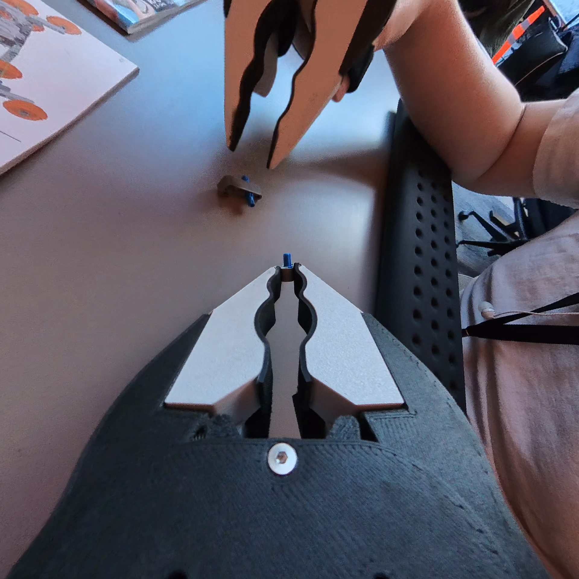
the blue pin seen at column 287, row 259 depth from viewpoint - 5.8 in.
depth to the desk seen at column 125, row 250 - 5.4 in.
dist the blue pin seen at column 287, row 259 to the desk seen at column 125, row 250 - 3.6 in.
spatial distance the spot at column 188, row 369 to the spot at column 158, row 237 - 4.1 in.
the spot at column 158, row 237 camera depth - 5.8 in.
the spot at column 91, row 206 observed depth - 5.3 in.
